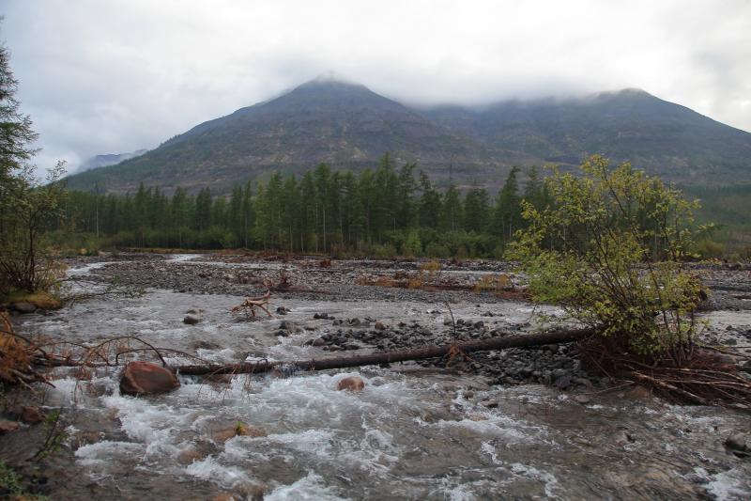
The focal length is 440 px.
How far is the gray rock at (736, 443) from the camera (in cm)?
648.4
